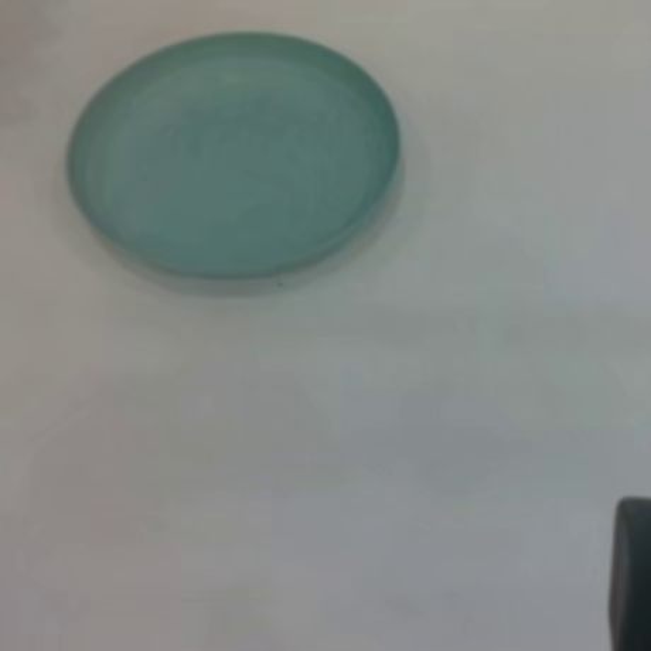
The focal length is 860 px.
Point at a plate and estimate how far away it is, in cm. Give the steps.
Location: (234, 156)
Endpoints: (68, 155), (398, 155)
Size in the image = 398 - 68 = 330 px
True size ≈ 20.5 cm
Depth = focal length · true size / size in the image = 860 · 20.5 / 330 = 53.4 cm
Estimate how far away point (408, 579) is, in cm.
43.1
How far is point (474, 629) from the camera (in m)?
0.420
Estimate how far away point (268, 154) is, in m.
0.561
